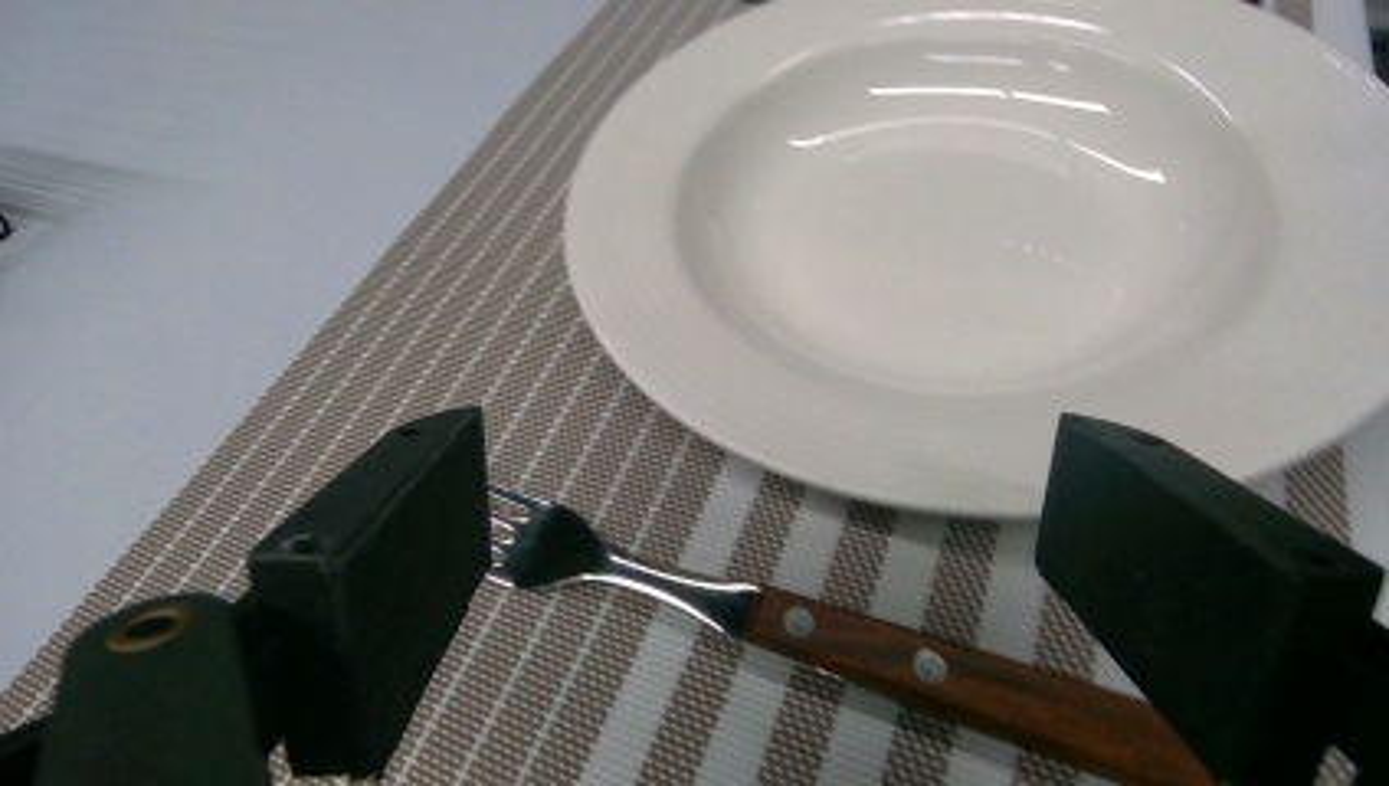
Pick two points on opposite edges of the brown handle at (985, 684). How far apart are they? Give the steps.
Actual size ≈ 1.4 cm
Edge pixels: (972, 724), (995, 655)
Size in the image = √((995 - 972)² + (724 - 655)²) = 73 px
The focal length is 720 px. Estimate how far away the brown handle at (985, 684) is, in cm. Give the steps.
Distance from the camera = focal length · actual size / size in the image = 720 · 1.4 / 73 = 13.8 cm
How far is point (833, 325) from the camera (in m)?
0.20
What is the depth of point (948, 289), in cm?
20.3
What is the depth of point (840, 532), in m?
0.17
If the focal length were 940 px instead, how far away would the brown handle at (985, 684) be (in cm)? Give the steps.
Distance from the camera = focal length · actual size / size in the image = 940 · 1.4 / 73 = 18.0 cm
